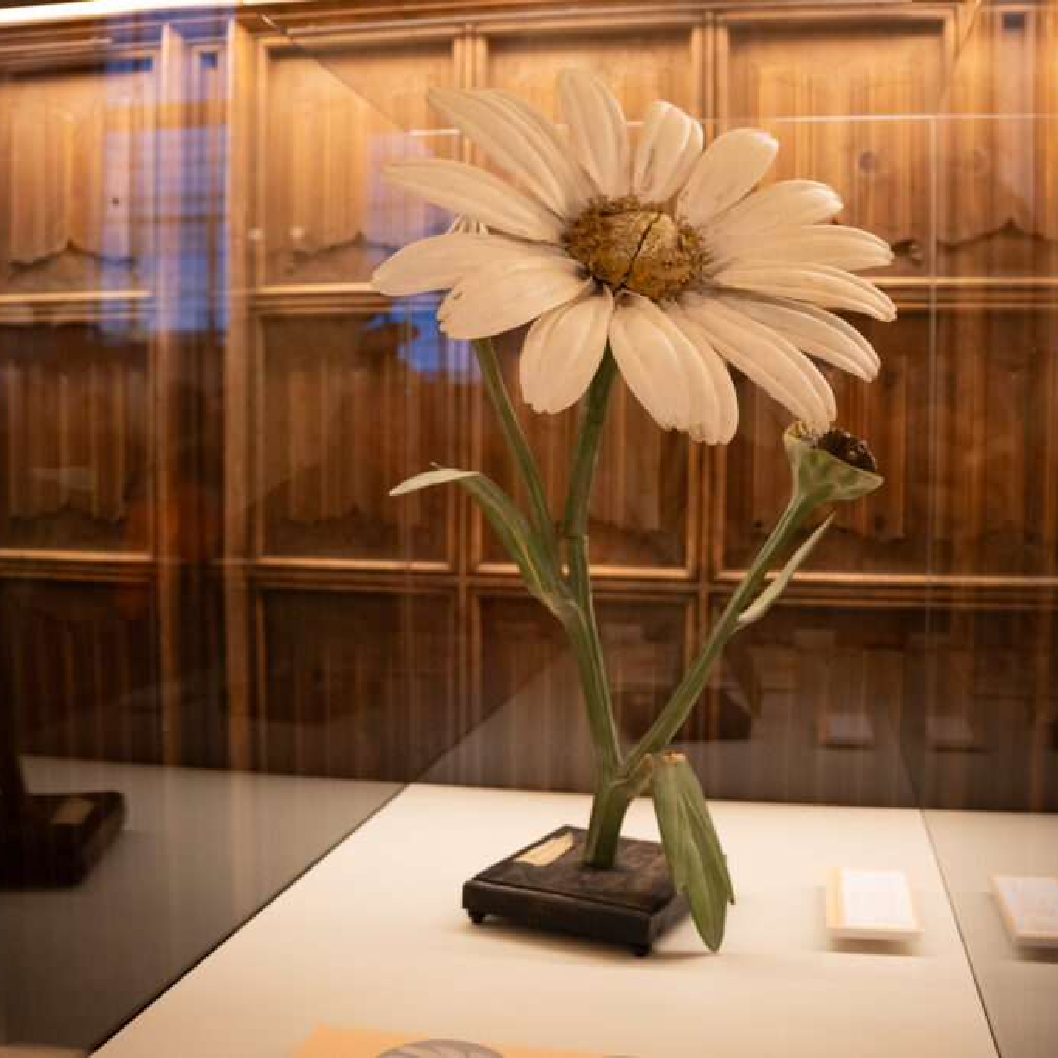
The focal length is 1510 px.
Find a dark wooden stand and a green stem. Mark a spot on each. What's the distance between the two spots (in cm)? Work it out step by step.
Dark wooden stand: at (11, 841), depth ≈ 94.1 cm
Green stem: at (581, 584), depth ≈ 108.5 cm
Offset across the image ≈ 38.8 cm
Depth offset = 108.5 − 94.1 = 14.4 cm
Distance = √(offset across the image² + depth offset²) = √(38.8² + 14.4²) = 41.4 cm
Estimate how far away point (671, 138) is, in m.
0.962
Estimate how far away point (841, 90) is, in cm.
145.2
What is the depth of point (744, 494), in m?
1.467
